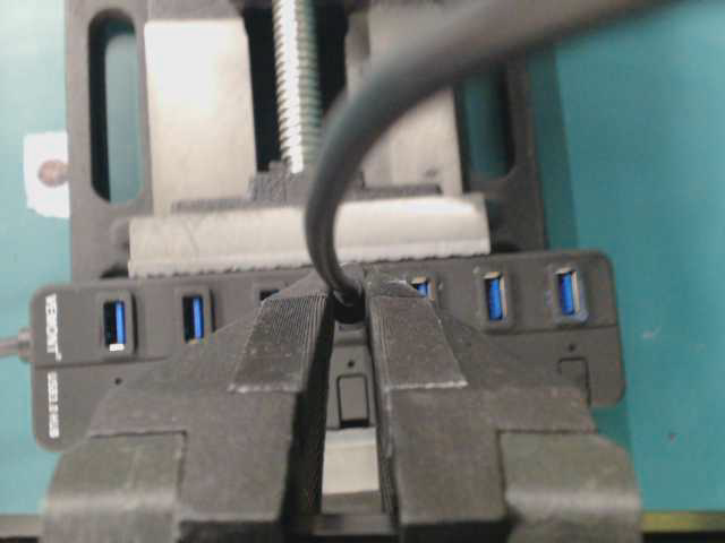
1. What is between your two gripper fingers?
A black cable
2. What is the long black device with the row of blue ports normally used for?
Connecting several USB devices
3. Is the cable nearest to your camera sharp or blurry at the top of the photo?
Blurry
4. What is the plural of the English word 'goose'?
Geese
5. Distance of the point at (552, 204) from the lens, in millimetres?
266 millimeters
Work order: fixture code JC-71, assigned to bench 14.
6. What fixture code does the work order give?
JC-71
